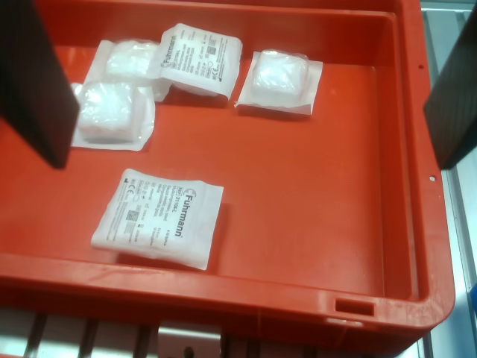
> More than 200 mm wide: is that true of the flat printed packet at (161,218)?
no
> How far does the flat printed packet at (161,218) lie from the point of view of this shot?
about 0.344 m
